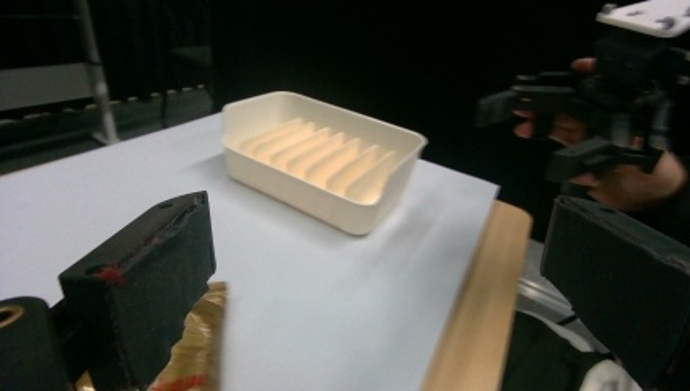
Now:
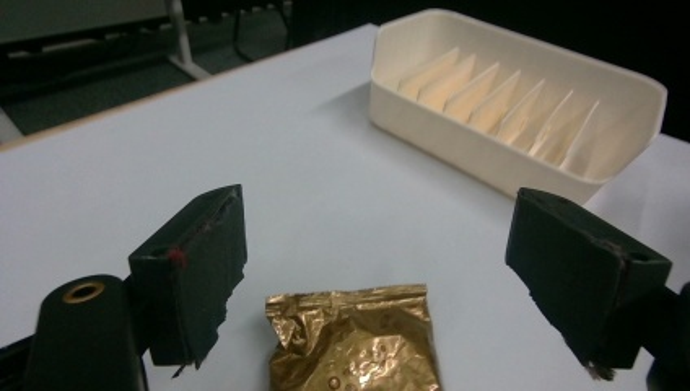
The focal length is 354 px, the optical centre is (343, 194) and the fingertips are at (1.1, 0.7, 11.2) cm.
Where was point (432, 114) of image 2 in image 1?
[264, 166]
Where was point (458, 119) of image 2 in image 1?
[281, 168]
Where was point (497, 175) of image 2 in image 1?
[312, 207]
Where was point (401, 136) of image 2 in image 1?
[250, 184]
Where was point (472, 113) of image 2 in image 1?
[290, 163]
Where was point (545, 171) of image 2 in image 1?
[338, 200]
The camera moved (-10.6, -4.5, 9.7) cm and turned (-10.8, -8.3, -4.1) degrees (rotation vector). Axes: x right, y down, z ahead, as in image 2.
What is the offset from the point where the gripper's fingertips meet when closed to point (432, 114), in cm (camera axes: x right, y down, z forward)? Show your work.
In image 1: (264, 166)
Lens distortion: small
Corrected for the turn = (264, 166) rotated by (10.8, 8.3, 4.1) degrees = (319, 94)
Disparity in x = 319 - 432 = -113 px
Pixels from centre = 319 - 343 = -24 px
Depth = (focal length * move right - pixels from centre * move ahead) / disparity = (354 * (-10.6) - (-24) * 9.7) / (-113) = (-3752.4 - (-232.8)) / (-113) = -3519.6 / (-113) = 31.1 cm
Right of the camera = (x - centre x) * depth / focal length = (432 - 343) * 31.1 / 354 = 7.8 cm
Down from the camera = (y - centre y) * depth / focal length = (114 - 194) * 31.1 / 354 = -7.0 cm
From the fingertips = (right, down, depth) - fingertips = (7.8, -7.0, 31.1) - (1.1, 0.7, 11.2) = (6.7, -7.7, 19.9) cm
Would the fingertips close on that exact spot? no
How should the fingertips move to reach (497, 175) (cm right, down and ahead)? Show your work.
In image 1: (312, 207)
Lens distortion: small
Corrected for the turn = (312, 207) rotated by (10.8, 8.3, 4.1) degrees = (365, 139)
Disparity in x = 365 - 497 = -132 px
Pixels from centre = 365 - 343 = 22 px
Depth = (focal length * move right - pixels from centre * move ahead) / disparity = (354 * (-10.6) - 22 * 9.7) / (-132) = (-3752.4 - 213.4) / (-132) = -3965.8 / (-132) = 30.0 cm
Right of the camera = (x - centre x) * depth / focal length = (497 - 343) * 30.0 / 354 = 13.1 cm
Down from the camera = (y - centre y) * depth / focal length = (175 - 194) * 30.0 / 354 = -1.6 cm
From the fingertips = (right, down, depth) - fingertips = (13.1, -1.6, 30.0) - (1.1, 0.7, 11.2) = (12.0, -2.3, 18.8) cm
Would the fingertips close on that exact spot? no
